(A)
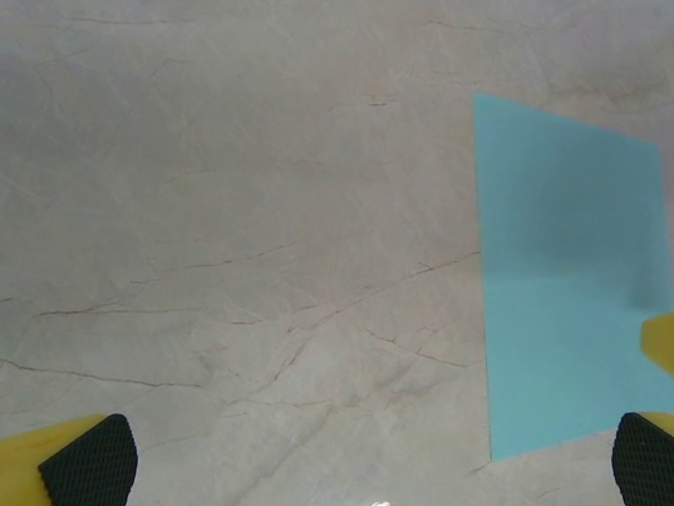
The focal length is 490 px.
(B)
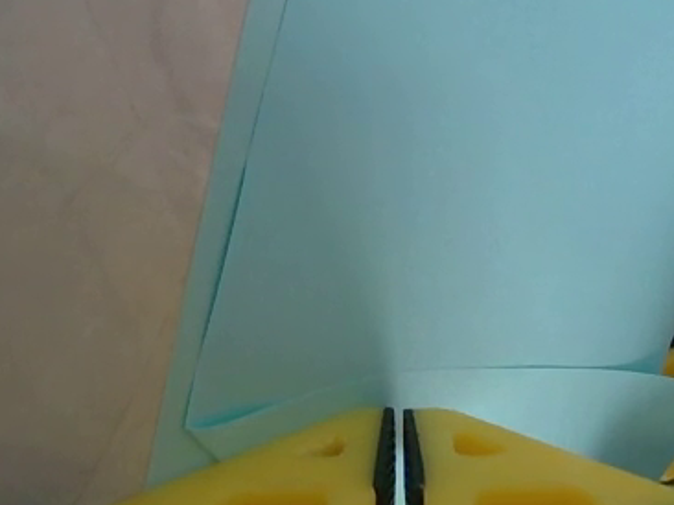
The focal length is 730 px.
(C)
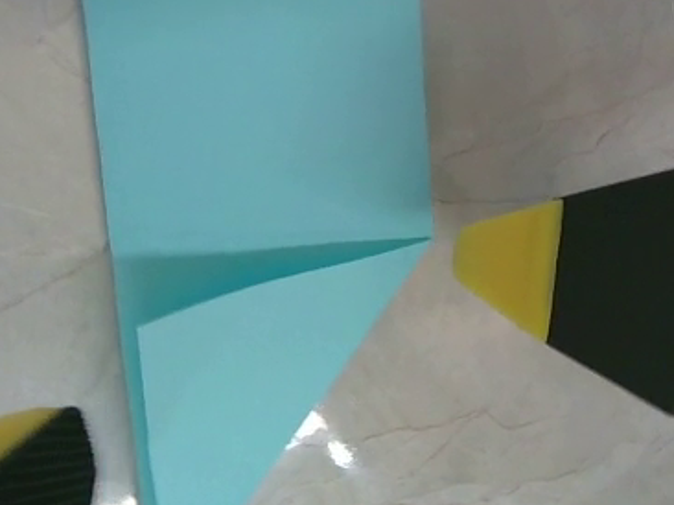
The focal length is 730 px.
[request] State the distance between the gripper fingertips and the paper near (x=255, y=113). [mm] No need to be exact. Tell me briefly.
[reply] Distance from the fingertips to the paper near (x=255, y=113): 142 mm.
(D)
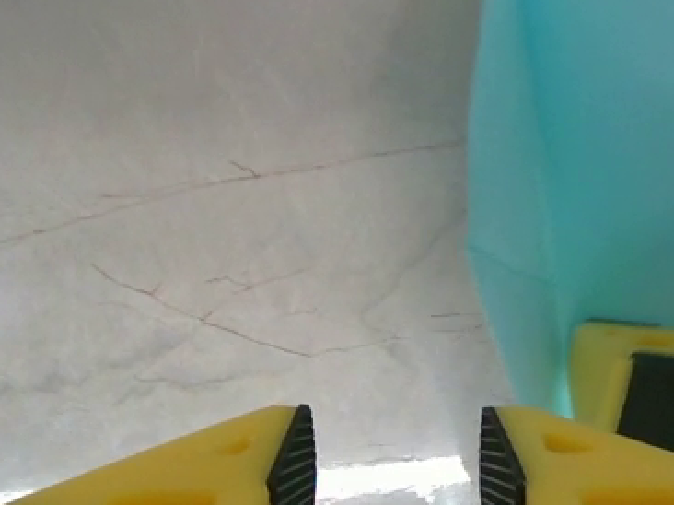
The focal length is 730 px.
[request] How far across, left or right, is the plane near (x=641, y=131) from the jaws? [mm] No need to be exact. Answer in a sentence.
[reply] The off-center distance of the plane near (x=641, y=131) from the gripper centerline is 58 mm to the right.
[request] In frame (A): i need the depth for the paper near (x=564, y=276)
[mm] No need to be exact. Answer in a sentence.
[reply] The paper near (x=564, y=276) has a depth from the camera of 288 mm.
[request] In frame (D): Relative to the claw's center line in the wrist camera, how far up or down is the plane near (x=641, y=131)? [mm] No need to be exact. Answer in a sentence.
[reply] Seen from the wrist camera, the plane near (x=641, y=131) sits off the gripper axis vertically, at 7 mm up.
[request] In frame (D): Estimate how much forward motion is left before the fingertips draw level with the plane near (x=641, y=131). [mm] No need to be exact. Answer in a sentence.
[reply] Counting only the direction the gripper points, the plane near (x=641, y=131) is ahead of the jaw tips by 87 mm.
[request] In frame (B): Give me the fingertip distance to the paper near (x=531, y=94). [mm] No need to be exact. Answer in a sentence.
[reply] The distance from the fingertips to the paper near (x=531, y=94) is 48 mm.
